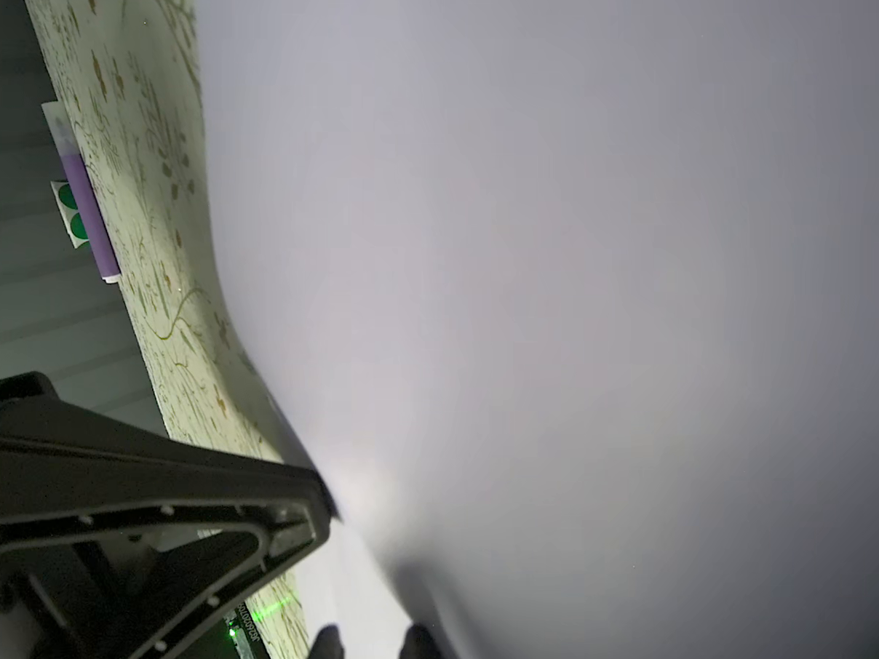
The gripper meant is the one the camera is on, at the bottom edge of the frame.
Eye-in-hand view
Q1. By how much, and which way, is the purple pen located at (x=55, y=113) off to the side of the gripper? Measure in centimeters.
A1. Just about 25 cm to the left.

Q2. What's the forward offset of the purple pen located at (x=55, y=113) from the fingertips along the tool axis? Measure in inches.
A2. Roughly 14 in.

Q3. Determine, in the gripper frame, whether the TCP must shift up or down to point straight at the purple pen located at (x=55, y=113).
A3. Move the gripper up.

